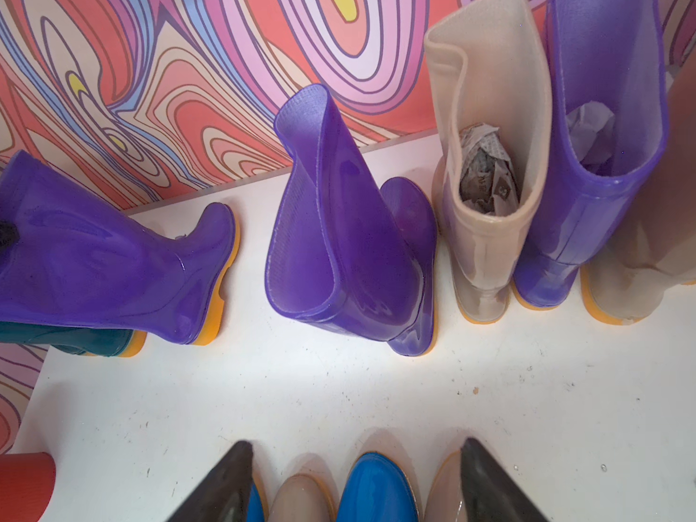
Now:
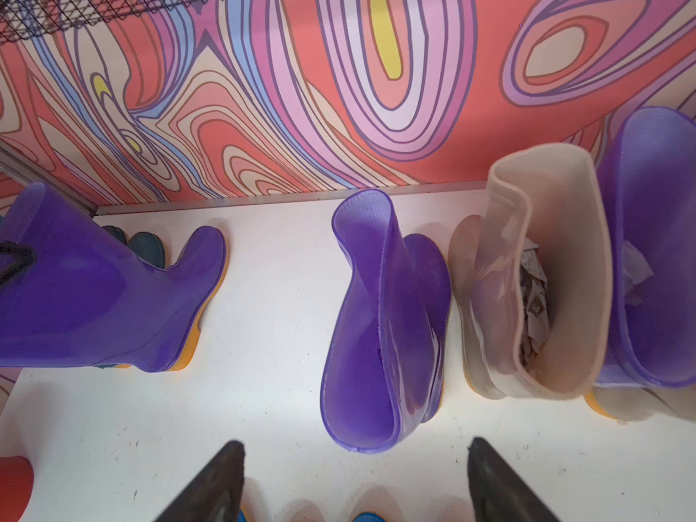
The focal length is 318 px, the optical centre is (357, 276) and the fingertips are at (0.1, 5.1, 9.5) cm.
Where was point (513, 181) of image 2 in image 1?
[449, 41]
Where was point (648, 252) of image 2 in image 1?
[610, 101]
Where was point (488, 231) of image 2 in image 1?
[441, 117]
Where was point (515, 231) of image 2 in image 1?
[455, 93]
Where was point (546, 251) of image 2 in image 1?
[508, 133]
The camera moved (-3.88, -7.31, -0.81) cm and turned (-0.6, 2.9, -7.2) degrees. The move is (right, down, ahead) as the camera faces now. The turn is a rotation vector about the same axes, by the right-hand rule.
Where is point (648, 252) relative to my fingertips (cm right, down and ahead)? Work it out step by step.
Match in image 1: (610, 101)
Lens distortion: small, but non-square pixels can throw off triangulation
Depth by eye ≈ 22.8 cm
Right of the camera = (x − centre x) × depth / focal length = (648 − 357) × 22.8 / 318 = 20.9 cm
Down from the camera = (y − centre y) × depth / focal length = (252 − 276) × 22.8 / 318 = -1.7 cm
Offset = (right, down, depth) − fingertips = (20.9, -1.7, 22.8) − (0.1, 5.1, 9.5) = (20.8, -6.8, 13.3) cm
Would closing now pinch that exact spot? no
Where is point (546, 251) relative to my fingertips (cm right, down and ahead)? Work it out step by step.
Match in image 1: (508, 133)
Lens distortion: small, but non-square pixels can throw off triangulation
Depth by eye ≈ 25.8 cm
Right of the camera = (x − centre x) × depth / focal length = (546 − 357) × 25.8 / 318 = 15.3 cm
Down from the camera = (y − centre y) × depth / focal length = (251 − 276) × 25.8 / 318 = -2.0 cm
Offset = (right, down, depth) − fingertips = (15.3, -2.0, 25.8) − (0.1, 5.1, 9.5) = (15.2, -7.1, 16.3) cm
Would closing now pinch that exact spot? no
